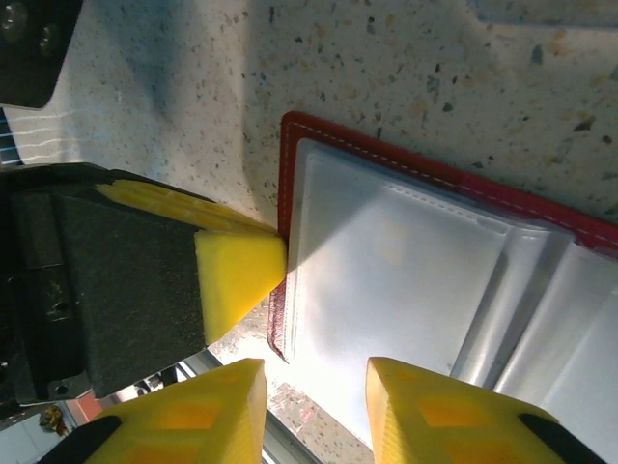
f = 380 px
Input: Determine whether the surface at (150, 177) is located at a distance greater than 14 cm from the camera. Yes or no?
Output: Yes
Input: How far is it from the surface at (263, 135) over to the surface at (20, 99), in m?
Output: 0.071 m
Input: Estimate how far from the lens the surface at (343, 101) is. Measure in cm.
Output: 10.2 cm
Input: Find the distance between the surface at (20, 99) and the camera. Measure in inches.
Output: 4.3 in
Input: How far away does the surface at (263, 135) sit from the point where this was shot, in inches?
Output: 5.1 in
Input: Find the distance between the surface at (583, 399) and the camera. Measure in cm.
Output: 7.6 cm
